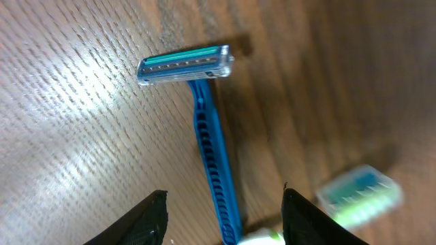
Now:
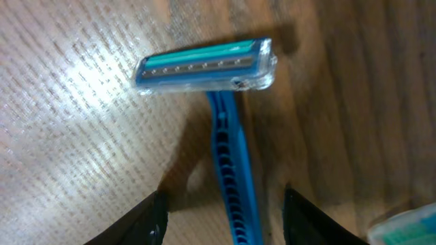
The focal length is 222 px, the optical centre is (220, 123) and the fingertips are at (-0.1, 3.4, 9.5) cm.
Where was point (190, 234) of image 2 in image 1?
[179, 200]
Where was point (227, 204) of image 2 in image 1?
[207, 170]
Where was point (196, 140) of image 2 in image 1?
[182, 121]
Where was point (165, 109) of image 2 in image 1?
[158, 98]
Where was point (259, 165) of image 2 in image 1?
[231, 140]
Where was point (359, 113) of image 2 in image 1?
[301, 99]
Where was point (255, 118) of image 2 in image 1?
[225, 103]
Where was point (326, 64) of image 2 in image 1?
[274, 63]
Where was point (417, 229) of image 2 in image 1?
[353, 187]
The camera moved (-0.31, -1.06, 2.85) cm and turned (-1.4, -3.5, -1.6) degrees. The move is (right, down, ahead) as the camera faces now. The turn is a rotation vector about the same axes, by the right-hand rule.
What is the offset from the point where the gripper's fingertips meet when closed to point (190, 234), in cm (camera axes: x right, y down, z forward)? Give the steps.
Same point in image 1: (179, 200)
Lens distortion: small
Without the rotation = (179, 200) rotated by (1.4, 3.5, 1.6) degrees = (191, 192)
Disparity in y = 192 - 234 = -42 px
Pixels from centre = 192 - 123 = 69 px
Depth = (focal length * move down - pixels from centre * move ahead) / disparity = (222 * (-1.06) - 69 * 2.85) / (-42) = (-235.32 - 196.65) / (-42) = -431.97 / (-42) = 10.3 cm
Right of the camera = (x - centre x) * depth / focal length = (190 - 220) * 10.3 / 222 = -1.4 cm
Down from the camera = (y - centre y) * depth / focal length = (234 - 123) * 10.3 / 222 = 5.2 cm
Offset = (right, down, depth) - fingertips = (-1.4, 5.2, 10.3) - (-0.1, 3.4, 9.5) = (-1.3, 1.8, 0.8) cm
Would the fingertips close on that exact spot? no
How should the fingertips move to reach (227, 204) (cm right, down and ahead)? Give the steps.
Same point in image 1: (207, 170)
Lens distortion: small
Without the rotation = (207, 170) rotated by (1.4, 3.5, 1.6) degrees = (219, 164)
Disparity in y = 164 - 204 = -40 px
Pixels from centre = 164 - 123 = 41 px
Depth = (focal length * move down - pixels from centre * move ahead) / disparity = (222 * (-1.06) - 41 * 2.85) / (-40) = (-235.32 - 116.85) / (-40) = -352.17 / (-40) = 8.8 cm
Right of the camera = (x - centre x) * depth / focal length = (227 - 220) * 8.8 / 222 = 0.3 cm
Down from the camera = (y - centre y) * depth / focal length = (204 - 123) * 8.8 / 222 = 3.2 cm
Offset = (right, down, depth) - fingertips = (0.3, 3.2, 8.8) - (-0.1, 3.4, 9.5) = (0.4, -0.2, -0.7) cm
Would the fingertips close on that exact spot? yes
